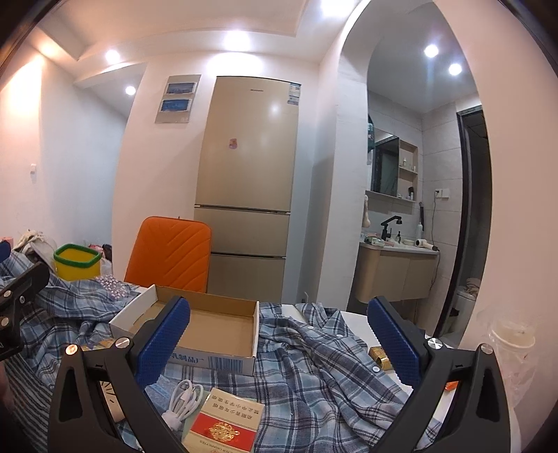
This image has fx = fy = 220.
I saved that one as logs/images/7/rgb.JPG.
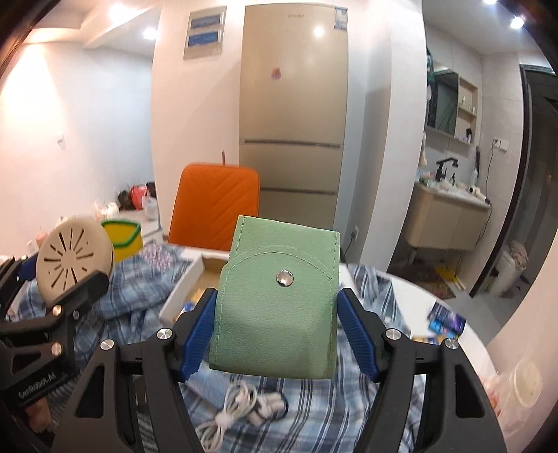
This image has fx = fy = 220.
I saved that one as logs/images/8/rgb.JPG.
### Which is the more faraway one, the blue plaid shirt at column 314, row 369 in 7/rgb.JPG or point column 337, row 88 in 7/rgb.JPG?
Point column 337, row 88 in 7/rgb.JPG.

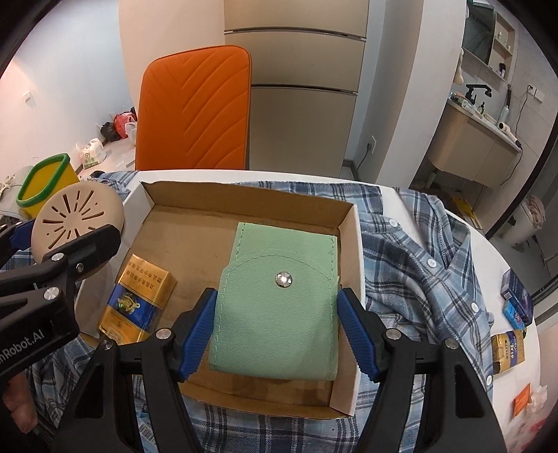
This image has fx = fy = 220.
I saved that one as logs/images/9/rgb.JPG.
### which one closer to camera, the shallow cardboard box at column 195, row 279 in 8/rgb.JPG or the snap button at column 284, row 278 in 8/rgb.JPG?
The snap button.

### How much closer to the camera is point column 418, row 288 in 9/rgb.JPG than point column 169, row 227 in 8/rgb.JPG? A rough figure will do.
1.71 m.

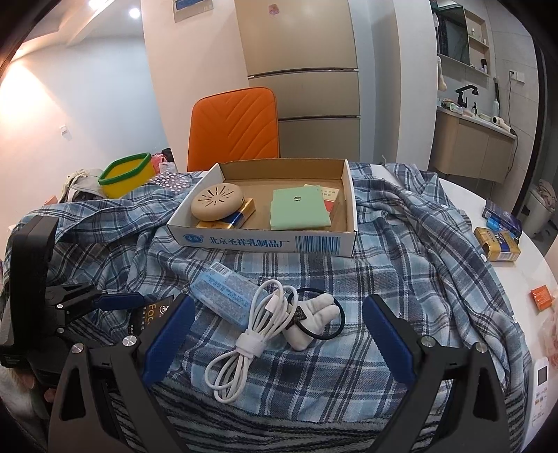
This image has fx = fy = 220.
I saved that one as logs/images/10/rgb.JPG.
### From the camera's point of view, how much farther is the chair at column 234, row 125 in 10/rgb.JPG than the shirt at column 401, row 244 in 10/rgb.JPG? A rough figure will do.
0.38 m.

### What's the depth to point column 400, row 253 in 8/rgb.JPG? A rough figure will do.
1.74 m.

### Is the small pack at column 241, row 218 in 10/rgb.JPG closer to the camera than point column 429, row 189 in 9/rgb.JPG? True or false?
True.

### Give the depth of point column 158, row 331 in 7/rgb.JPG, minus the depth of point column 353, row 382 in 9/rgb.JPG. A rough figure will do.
-0.04 m.

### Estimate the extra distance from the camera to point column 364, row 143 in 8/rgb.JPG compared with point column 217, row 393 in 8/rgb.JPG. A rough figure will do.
1.09 m.

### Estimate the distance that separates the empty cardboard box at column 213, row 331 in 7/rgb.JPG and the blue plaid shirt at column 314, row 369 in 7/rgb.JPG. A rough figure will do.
0.19 m.

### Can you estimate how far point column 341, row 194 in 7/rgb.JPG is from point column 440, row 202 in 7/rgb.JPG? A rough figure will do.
1.17 m.

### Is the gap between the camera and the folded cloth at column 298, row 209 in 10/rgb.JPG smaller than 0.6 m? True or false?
True.

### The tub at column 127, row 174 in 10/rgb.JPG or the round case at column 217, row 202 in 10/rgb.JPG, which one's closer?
The round case.

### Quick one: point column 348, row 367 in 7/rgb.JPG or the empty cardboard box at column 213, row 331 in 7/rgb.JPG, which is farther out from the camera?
The empty cardboard box at column 213, row 331 in 7/rgb.JPG.

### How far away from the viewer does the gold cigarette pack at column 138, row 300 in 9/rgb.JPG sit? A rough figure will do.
0.15 m.

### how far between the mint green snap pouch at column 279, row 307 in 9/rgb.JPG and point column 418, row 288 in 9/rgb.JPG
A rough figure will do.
0.14 m.

